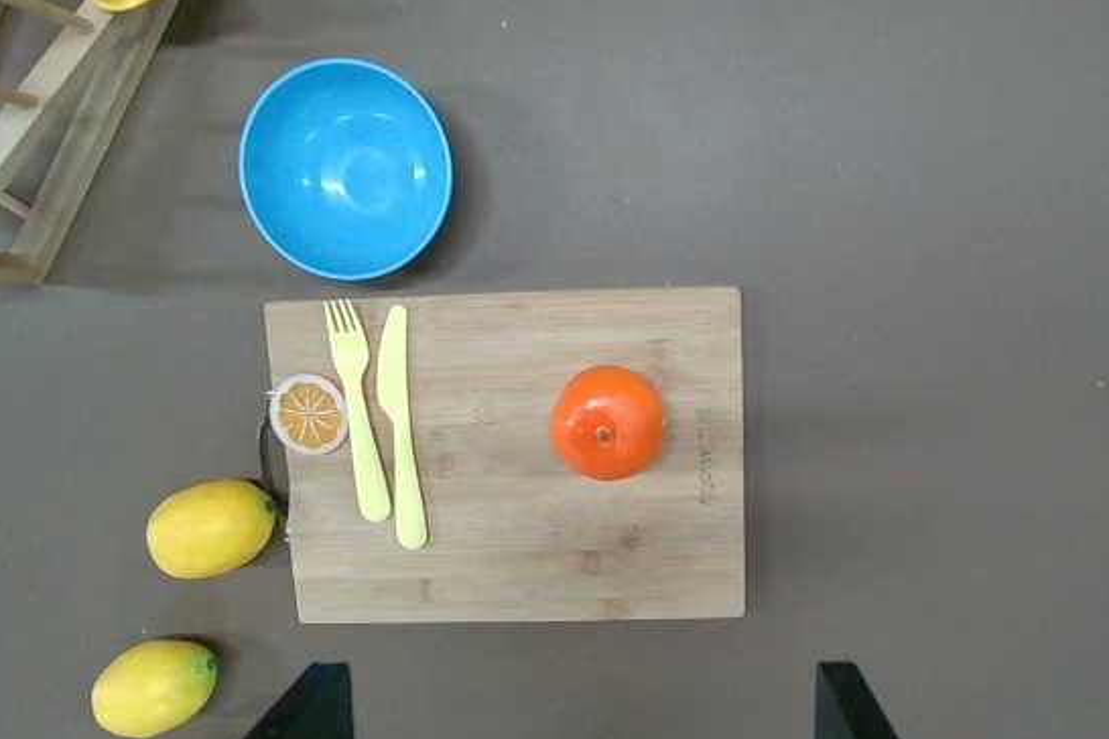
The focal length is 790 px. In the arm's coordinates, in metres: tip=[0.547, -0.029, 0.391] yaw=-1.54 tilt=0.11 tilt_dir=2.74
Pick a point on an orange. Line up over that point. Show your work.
Orange: pixel (610, 415)
Where the gripper would land: (647, 369)
Gap right in the image: about -0.021 m
Gap up in the image: about -0.018 m
Image right, in the arm's axes = (cos(yaw), sin(yaw)) = (cos(-1.54), sin(-1.54)) = (0.031, -1.000)
Image up, in the arm's axes = (-sin(yaw), cos(yaw)) = (1.000, 0.031)
Move = gap right * image right + gap up * image up = -0.021 * (0.031, -1.000) + (-0.018) * (1.000, 0.031) = (-0.019, 0.020) m
Target = tip + move = (0.547, -0.029) + (-0.019, 0.020) = (0.528, -0.009) m
Length of the move = sqrt((-0.019)^2 + 0.020^2) = 0.028 m
Already lined up (within 0.02 m)? 0.028 >= 0.02, so no
